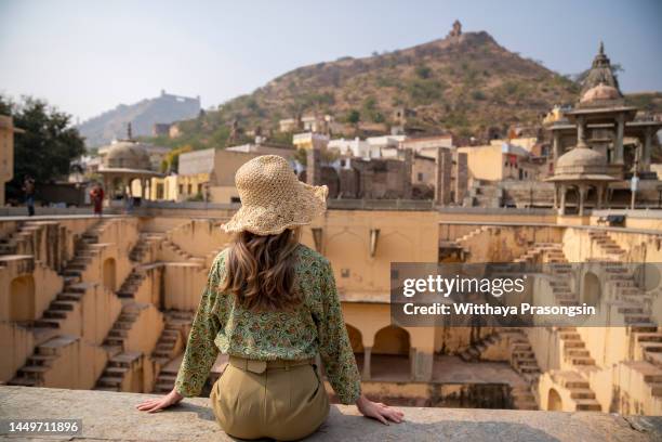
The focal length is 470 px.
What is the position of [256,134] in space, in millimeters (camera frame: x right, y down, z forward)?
(-8899, -10328, 56312)

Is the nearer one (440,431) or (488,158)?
(440,431)

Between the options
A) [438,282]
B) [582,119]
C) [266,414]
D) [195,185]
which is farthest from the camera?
[195,185]

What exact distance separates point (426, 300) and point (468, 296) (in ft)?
9.18

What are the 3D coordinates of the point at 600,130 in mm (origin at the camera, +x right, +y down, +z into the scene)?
(15846, -5303, 27531)

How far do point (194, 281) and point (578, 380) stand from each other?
1355 centimetres

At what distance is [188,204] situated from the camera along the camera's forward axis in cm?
2173

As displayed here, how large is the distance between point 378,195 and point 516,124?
146ft

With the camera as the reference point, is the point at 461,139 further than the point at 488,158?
Yes

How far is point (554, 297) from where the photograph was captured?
14734 mm

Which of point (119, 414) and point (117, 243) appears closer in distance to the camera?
point (119, 414)

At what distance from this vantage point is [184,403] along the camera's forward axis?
3113mm

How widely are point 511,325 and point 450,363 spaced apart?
270 centimetres

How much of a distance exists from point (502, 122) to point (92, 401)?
249 ft

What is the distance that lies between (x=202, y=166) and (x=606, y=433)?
31299mm

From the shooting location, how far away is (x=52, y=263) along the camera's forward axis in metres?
14.1

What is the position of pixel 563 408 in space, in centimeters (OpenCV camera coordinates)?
(579, 468, 1170)

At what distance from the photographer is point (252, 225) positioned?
260 centimetres

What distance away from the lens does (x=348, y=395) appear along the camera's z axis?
288cm

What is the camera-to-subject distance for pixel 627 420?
2.87 metres

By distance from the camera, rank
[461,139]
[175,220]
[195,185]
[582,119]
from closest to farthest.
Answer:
[175,220] < [582,119] < [195,185] < [461,139]

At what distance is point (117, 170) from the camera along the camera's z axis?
21.3m

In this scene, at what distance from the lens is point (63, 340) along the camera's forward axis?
11805mm
